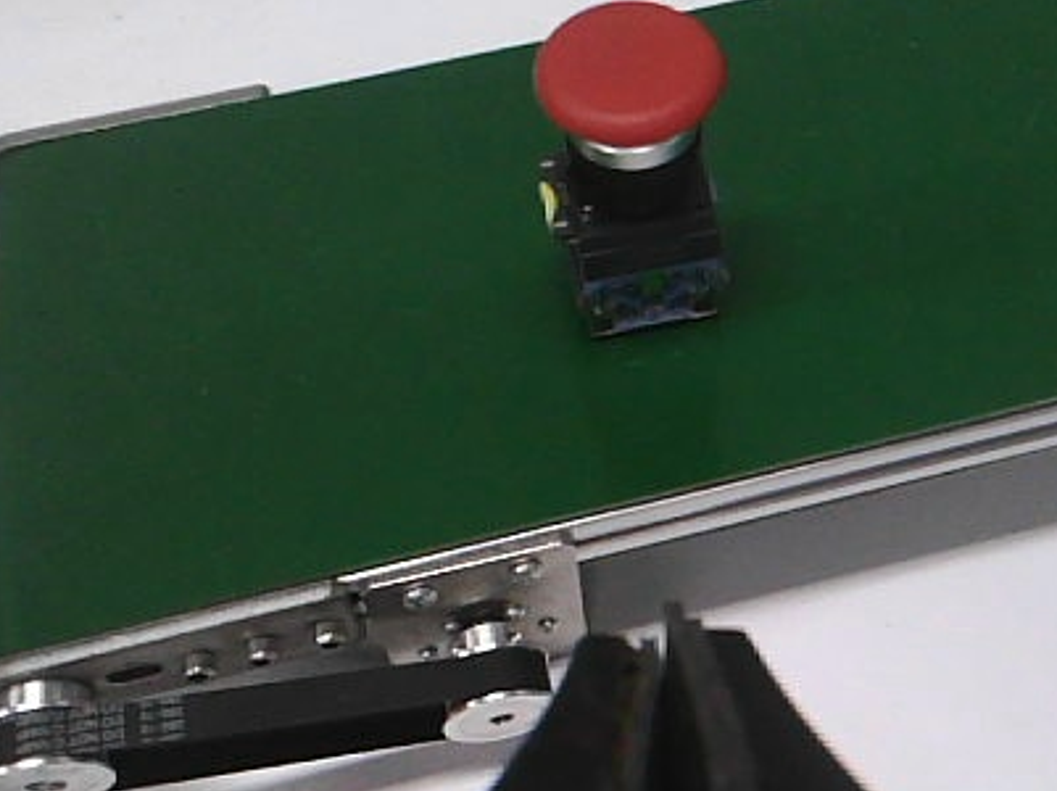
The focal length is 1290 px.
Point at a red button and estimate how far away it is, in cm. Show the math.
Pixel: (633, 69)
Edges: (536, 75), (723, 75)
Size in pixels = 723 - 536 = 187 px
True size ~ 3.8 cm
Depth = focal length * true size / size in pixels = 1290 * 3.8 / 187 = 26.2 cm
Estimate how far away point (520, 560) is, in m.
0.29
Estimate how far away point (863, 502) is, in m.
0.35
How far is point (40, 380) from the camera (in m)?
0.32
